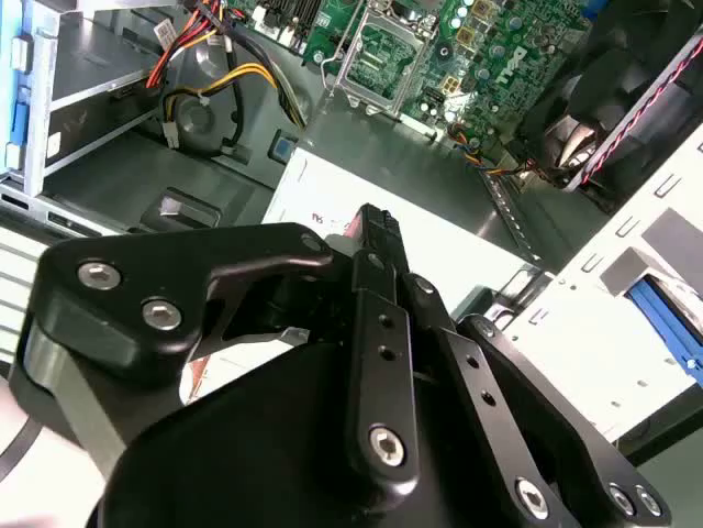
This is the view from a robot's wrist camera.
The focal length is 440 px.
Query: Does the gap between the lens and the blue strip at (669, 318) exceed 5 in? Answer yes or no.
Result: Yes.
Query: Along the viewing direction, how far away is the surface at (314, 194)? Answer in a sentence.
Result: It's roughly 8.2 in from the lens.
Query: distance from camera to the surface at (570, 149)? Answer in a sentence.
Result: I'd say 8.9 in.
